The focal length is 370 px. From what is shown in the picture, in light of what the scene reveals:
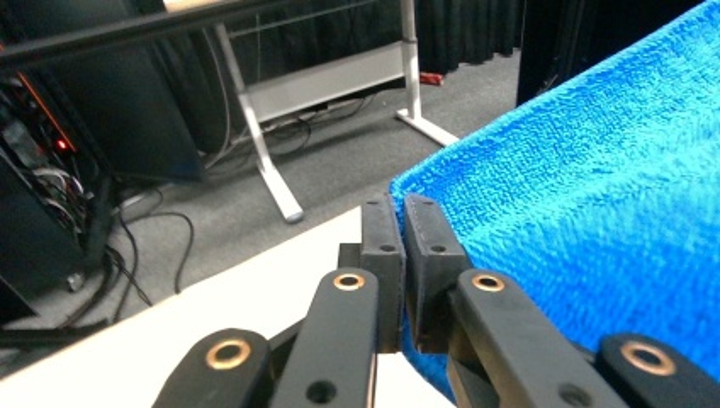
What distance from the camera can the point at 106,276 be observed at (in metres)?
1.233

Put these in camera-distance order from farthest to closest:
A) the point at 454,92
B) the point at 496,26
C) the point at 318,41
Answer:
the point at 496,26
the point at 454,92
the point at 318,41

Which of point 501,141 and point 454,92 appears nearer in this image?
point 501,141

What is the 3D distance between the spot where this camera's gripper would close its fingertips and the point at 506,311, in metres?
0.054

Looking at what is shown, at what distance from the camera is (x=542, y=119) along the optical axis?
0.510ft

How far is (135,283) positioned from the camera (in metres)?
1.207

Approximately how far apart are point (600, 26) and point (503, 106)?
2.233 feet

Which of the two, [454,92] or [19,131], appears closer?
[19,131]

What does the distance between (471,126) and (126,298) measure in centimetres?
153.5

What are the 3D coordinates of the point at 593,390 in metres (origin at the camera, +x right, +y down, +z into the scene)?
(0.030, 0.024, 0.047)

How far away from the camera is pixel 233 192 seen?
155.2cm

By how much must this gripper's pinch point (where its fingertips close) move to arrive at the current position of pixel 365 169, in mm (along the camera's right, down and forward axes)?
(13, -156, 1441)

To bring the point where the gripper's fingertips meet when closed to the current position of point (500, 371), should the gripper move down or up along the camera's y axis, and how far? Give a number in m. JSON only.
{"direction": "down", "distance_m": 0.017}

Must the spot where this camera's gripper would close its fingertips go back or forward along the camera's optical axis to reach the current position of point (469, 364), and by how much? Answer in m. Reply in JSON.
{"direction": "back", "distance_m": 0.042}

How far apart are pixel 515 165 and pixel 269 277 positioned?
8.81 inches

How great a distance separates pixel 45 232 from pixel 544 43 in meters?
1.666

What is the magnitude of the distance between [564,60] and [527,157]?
4.284ft

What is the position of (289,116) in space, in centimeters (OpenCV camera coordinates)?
(-37.4, -46.4, 194.1)

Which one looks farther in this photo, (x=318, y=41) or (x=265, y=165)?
(x=318, y=41)

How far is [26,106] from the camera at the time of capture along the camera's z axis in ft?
4.362

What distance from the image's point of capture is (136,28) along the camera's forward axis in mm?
700

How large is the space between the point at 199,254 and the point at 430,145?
3.386 ft

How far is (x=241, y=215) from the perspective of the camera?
1.422 m

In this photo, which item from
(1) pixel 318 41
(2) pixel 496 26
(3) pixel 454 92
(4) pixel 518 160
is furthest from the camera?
(2) pixel 496 26

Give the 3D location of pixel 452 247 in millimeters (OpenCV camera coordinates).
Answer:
(20, 9, 80)

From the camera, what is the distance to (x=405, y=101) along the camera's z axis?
2.010m

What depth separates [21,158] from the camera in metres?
1.241
